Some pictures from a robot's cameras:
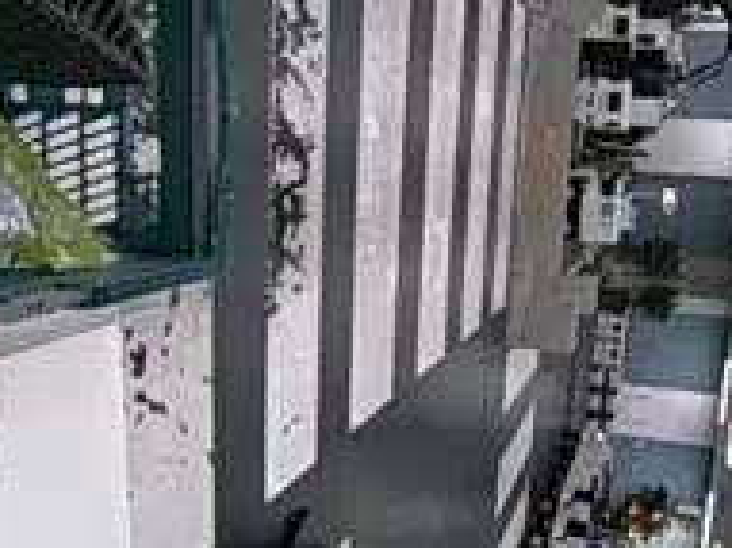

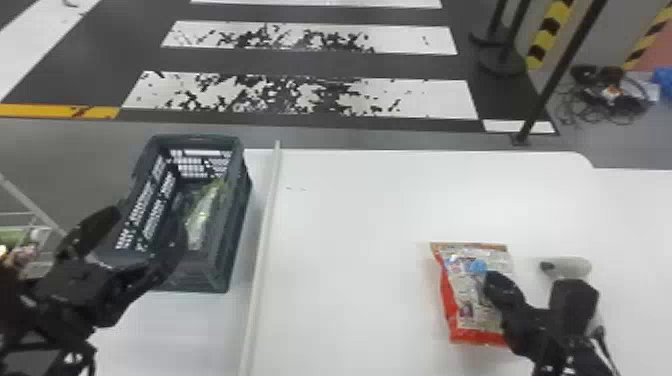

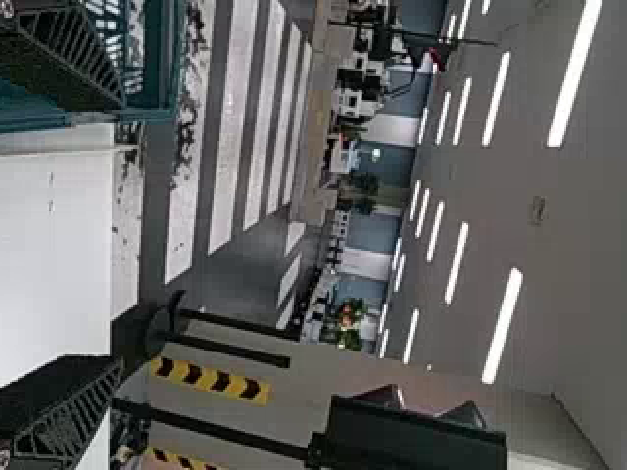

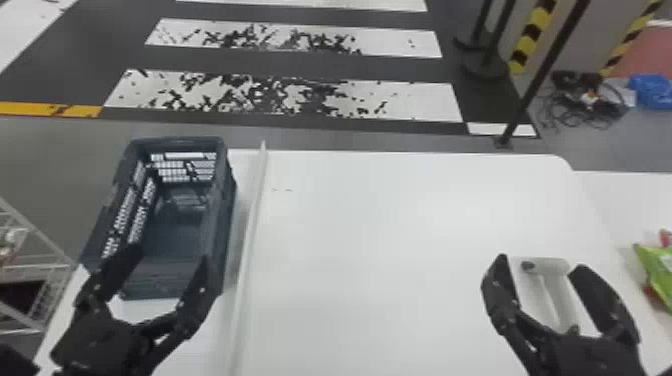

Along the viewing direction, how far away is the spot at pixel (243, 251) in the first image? Close to 8.0 ft.
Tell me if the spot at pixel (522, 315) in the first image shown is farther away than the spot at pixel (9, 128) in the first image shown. yes
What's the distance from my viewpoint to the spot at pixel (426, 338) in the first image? It's 14.3 ft away.
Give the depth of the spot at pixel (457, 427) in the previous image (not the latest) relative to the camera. Looks like 5.8 ft.
